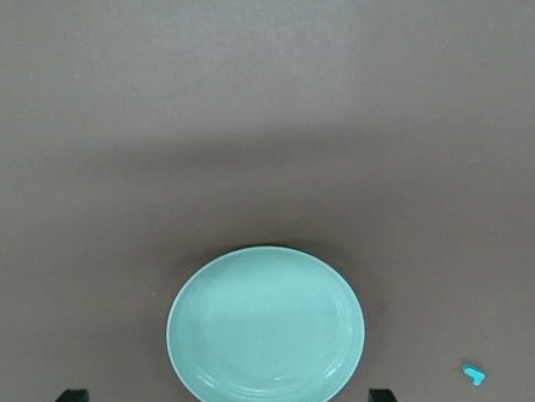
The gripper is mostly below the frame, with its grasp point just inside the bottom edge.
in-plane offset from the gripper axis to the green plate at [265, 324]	right: 1.5 centimeters, down: 7.3 centimeters
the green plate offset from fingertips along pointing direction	31.8 centimeters
